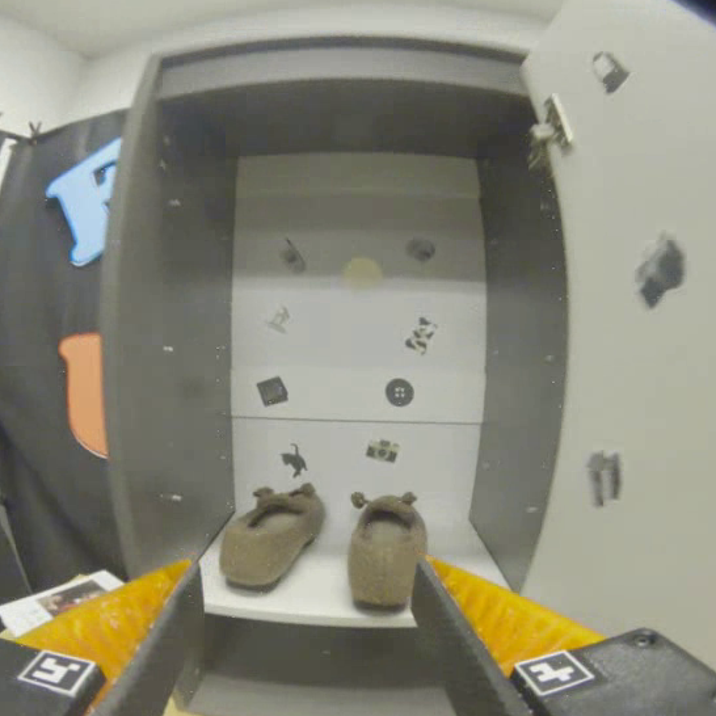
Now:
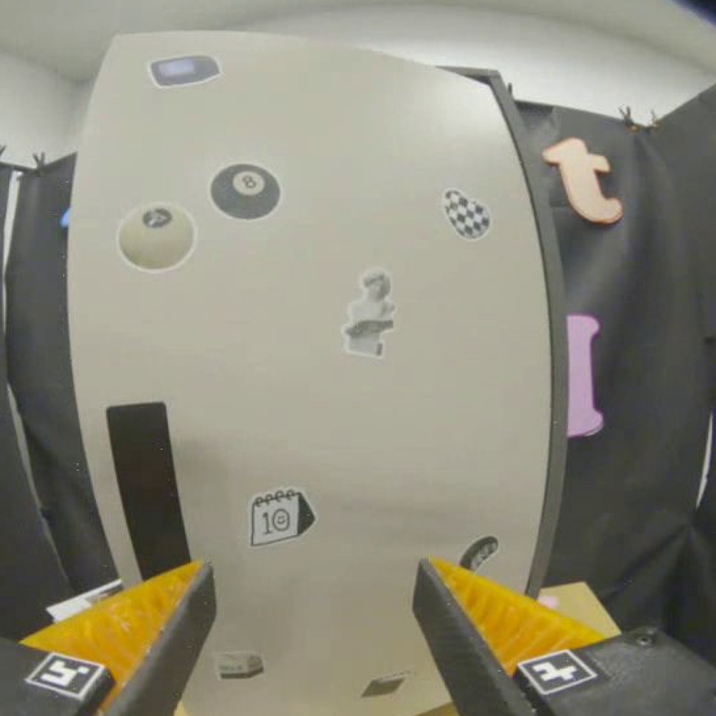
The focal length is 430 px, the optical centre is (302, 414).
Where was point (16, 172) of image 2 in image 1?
[9, 140]
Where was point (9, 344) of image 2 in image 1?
out of view
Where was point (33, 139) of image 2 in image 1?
[31, 108]
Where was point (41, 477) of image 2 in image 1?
[1, 462]
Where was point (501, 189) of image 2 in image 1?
moved
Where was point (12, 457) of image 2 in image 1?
out of view
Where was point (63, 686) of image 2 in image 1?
on the gripper
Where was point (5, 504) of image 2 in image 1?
out of view
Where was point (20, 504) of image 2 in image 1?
out of view
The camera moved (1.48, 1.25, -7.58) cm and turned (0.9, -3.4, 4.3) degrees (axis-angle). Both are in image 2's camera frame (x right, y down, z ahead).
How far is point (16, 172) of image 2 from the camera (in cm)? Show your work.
In image 1: (9, 140)
Lens distortion: too large to triangulate
Estimated depth ≈ 94.3 cm
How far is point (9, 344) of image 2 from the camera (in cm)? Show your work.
In image 1: out of view, so can't triangulate
Estimated depth ≈ 99.6 cm
